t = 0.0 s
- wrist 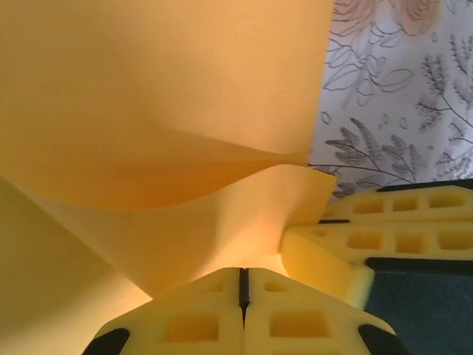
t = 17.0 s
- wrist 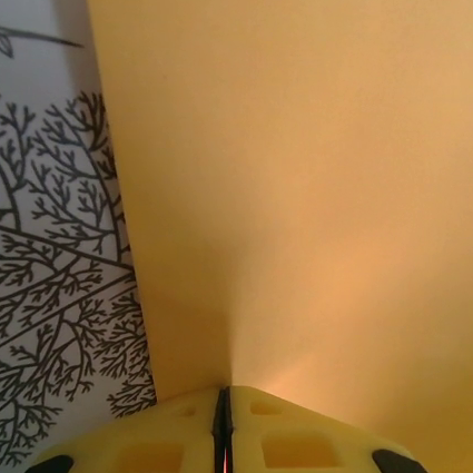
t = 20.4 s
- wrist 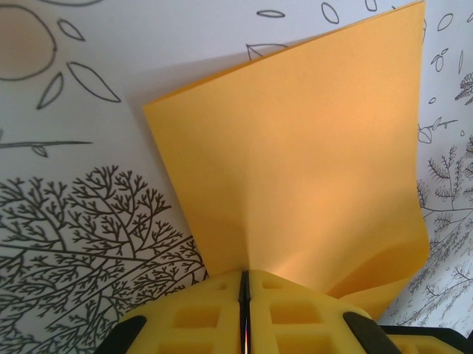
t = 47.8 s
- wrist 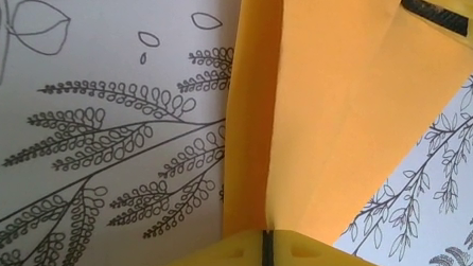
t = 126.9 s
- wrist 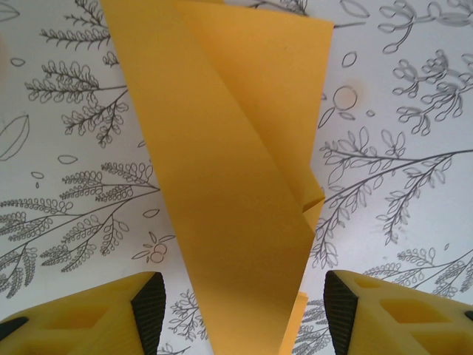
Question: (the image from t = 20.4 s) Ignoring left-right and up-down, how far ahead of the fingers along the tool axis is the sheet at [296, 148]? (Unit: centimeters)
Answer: 1.1 centimeters.

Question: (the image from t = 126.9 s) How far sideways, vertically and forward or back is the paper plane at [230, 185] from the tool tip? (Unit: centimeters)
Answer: Left: 0.5 centimeters, up: 2.8 centimeters, forward: 1.5 centimeters.

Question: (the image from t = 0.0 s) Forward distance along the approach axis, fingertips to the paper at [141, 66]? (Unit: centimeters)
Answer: 1.7 centimeters.

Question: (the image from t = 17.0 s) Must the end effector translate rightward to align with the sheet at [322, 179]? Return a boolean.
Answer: True

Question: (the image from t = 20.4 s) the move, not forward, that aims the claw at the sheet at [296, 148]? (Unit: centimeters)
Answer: Right: 1.5 centimeters, up: 4.3 centimeters.

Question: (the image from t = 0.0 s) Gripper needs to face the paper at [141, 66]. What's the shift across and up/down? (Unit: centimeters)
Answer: Left: 2.5 centimeters, up: 5.2 centimeters.

